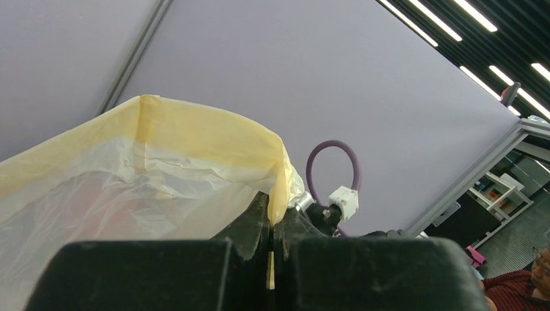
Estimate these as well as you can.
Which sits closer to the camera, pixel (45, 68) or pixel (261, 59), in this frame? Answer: pixel (45, 68)
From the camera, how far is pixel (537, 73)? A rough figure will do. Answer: approx. 271cm
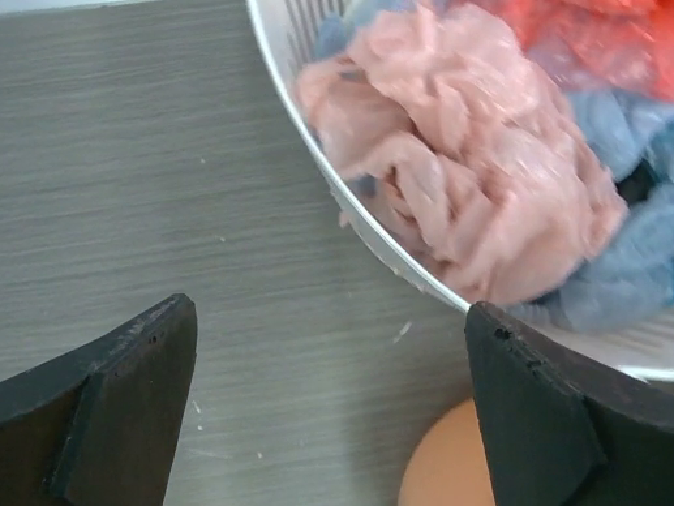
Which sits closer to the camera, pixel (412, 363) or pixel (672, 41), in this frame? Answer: pixel (672, 41)
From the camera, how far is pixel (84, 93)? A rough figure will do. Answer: approx. 50cm
